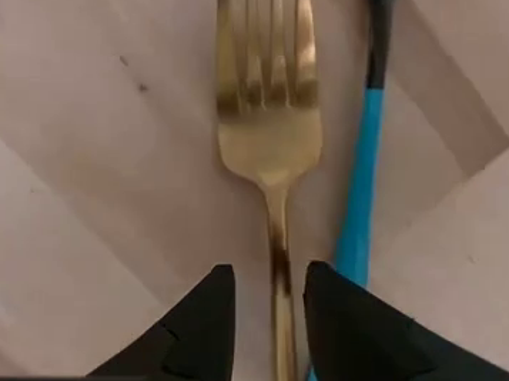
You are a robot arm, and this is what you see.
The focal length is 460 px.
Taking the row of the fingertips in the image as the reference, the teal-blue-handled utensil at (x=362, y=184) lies above it.
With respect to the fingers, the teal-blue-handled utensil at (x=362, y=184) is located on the right.
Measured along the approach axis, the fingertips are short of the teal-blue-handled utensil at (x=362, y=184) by 6 mm.
